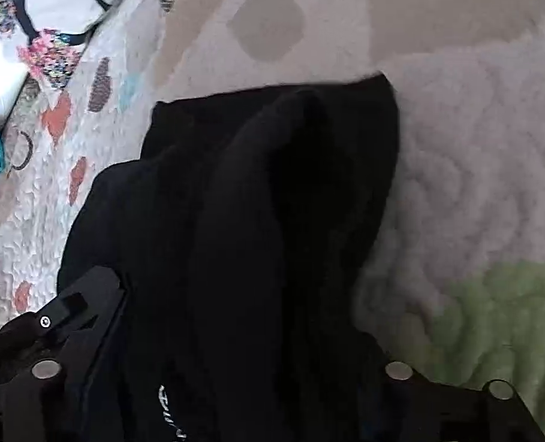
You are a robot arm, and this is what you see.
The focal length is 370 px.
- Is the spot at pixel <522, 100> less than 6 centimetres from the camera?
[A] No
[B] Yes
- [A]
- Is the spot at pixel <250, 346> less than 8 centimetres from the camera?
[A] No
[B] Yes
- [A]
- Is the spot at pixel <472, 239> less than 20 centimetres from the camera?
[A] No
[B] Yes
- [B]
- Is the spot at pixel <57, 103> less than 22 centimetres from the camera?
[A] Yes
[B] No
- [B]
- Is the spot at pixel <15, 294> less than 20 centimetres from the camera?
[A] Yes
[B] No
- [B]
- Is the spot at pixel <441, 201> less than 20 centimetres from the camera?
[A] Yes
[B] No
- [A]
